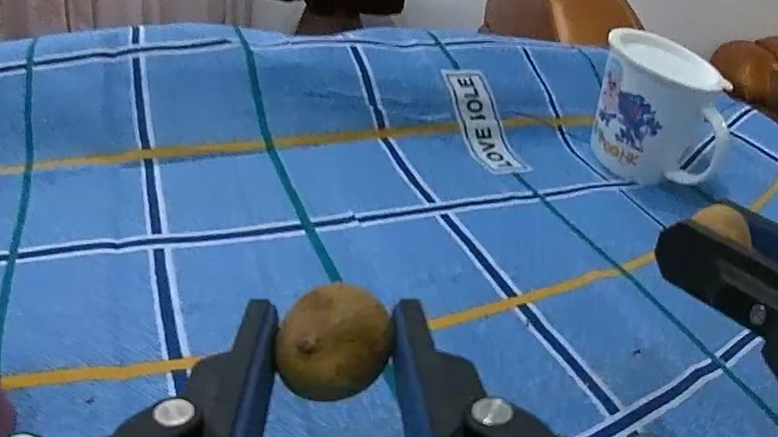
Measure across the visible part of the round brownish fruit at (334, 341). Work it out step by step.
True size: about 2.7 cm
Endpoints: (321, 402), (348, 283)
Apparent size = sqrt((348 - 321)^2 + (402 - 283)^2) = 122 px
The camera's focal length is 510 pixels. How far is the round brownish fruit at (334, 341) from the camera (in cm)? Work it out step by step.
Distance = focal length * true size / apparent size = 510 * 2.7 / 122 = 11.3 cm
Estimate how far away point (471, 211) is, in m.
0.29
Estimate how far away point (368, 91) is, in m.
0.34
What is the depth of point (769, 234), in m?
0.11
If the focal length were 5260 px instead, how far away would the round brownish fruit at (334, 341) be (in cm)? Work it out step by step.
Distance = focal length * true size / apparent size = 5260 * 2.7 / 122 = 116.4 cm
